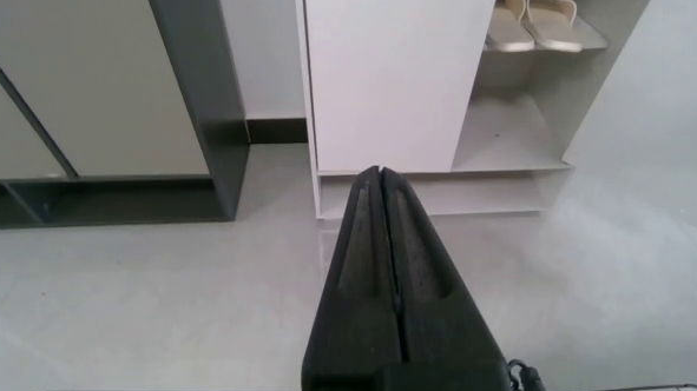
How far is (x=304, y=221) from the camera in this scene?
3.016 feet

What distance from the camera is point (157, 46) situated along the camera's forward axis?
0.59m

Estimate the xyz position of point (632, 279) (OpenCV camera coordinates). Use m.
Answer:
(0.618, 0.184, 0.828)

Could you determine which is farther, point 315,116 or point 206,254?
point 206,254

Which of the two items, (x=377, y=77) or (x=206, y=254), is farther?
(x=206, y=254)

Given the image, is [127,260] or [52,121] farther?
[127,260]

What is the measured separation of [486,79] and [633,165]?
1.347 ft

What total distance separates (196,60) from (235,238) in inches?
15.46

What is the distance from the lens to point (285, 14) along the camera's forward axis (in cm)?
86.9

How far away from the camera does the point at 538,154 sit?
858mm

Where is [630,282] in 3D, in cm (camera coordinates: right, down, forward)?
(61.0, 18.8, 82.4)

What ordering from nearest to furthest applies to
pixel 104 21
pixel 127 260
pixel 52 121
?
1. pixel 104 21
2. pixel 52 121
3. pixel 127 260

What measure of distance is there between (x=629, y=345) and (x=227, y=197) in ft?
2.87

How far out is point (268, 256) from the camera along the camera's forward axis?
33.72 inches

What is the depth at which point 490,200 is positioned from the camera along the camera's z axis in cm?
93.5

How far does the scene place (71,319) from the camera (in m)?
0.75

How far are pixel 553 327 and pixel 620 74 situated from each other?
1.613 feet

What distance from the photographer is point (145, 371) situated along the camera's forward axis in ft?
2.28

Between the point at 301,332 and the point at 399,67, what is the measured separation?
0.52m

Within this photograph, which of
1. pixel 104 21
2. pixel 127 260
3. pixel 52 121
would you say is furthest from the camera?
pixel 127 260

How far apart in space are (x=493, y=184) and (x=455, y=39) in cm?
45.7

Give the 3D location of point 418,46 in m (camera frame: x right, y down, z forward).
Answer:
(0.111, -0.238, 0.615)

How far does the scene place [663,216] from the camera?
0.93 metres
